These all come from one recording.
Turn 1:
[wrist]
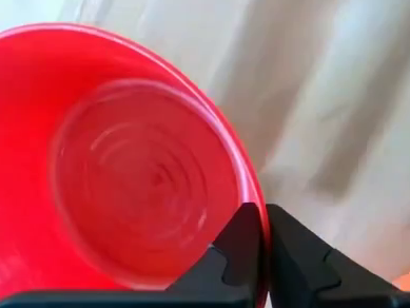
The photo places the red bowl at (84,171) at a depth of 0.150 m.
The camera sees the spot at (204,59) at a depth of 0.180 m.
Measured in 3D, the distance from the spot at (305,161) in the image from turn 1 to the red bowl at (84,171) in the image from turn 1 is 0.107 m.
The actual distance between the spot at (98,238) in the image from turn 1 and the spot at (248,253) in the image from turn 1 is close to 0.100 m.
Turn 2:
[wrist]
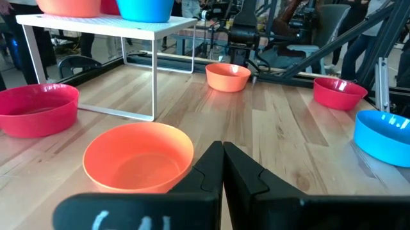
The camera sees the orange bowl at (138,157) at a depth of 0.289 m.
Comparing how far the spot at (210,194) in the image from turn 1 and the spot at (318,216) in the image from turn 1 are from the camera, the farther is the spot at (318,216) in the image from turn 1.
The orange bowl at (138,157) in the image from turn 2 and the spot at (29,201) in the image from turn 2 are 0.123 m apart.
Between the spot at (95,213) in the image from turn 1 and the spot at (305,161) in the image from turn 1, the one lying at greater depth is the spot at (305,161) in the image from turn 1.
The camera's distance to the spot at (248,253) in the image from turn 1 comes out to 0.070 m.
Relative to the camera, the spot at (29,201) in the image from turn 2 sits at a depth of 0.220 m.
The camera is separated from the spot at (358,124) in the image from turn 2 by 0.360 m.
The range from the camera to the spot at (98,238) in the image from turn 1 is 0.153 m.
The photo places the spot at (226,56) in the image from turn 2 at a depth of 0.664 m.
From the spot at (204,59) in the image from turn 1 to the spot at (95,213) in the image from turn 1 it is 0.093 m.
